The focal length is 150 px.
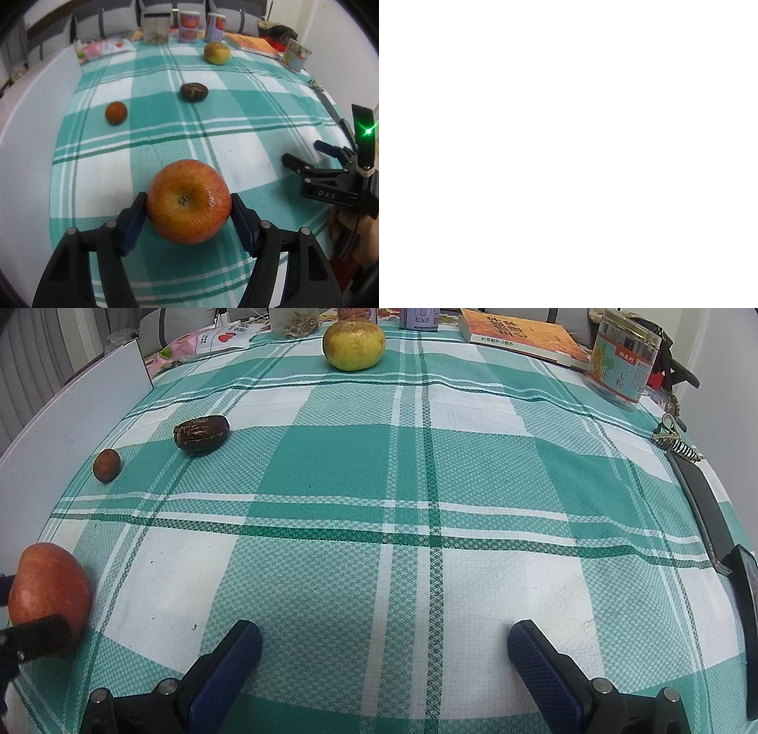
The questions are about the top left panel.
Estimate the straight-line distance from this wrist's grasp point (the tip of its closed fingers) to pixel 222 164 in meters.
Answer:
0.06

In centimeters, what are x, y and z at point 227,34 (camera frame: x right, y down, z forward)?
(15.9, -48.1, 40.8)

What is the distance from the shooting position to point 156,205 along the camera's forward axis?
0.09m

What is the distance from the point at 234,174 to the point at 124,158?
0.12 m

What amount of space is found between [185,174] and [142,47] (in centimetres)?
45.0

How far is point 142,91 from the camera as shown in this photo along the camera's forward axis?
0.22 m

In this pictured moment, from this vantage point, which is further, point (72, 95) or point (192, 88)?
point (72, 95)

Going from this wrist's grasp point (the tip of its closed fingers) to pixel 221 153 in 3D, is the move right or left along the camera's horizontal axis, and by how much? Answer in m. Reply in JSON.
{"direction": "right", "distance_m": 0.040}

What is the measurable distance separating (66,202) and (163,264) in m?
0.13

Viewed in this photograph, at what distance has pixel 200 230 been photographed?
8.3 cm

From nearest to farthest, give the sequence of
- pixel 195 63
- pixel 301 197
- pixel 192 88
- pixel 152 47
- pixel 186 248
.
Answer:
pixel 186 248, pixel 301 197, pixel 192 88, pixel 195 63, pixel 152 47

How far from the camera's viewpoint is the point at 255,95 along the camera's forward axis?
9.40 inches

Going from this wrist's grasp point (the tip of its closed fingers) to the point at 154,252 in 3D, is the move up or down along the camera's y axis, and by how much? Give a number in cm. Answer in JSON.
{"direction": "down", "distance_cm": 5.2}

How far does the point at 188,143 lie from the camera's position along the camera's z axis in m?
0.17

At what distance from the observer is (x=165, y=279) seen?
0.10 m

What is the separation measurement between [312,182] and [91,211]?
23.5 cm

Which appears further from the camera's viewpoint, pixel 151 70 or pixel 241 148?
pixel 151 70

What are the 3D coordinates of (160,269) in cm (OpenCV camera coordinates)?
(-2.4, 10.2, 10.2)

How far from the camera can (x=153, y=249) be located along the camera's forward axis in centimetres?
11.2

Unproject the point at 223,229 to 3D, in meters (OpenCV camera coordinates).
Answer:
(0.035, 0.070, 0.125)

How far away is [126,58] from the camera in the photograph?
11.68 inches

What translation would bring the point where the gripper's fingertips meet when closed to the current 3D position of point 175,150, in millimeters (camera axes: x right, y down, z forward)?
(-13, -42, 35)

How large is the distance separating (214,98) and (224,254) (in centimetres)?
21.3

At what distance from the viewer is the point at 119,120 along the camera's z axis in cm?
17.3

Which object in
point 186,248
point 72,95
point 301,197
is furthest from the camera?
point 72,95

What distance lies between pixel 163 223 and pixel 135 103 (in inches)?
7.20

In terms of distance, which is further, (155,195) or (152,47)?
(152,47)
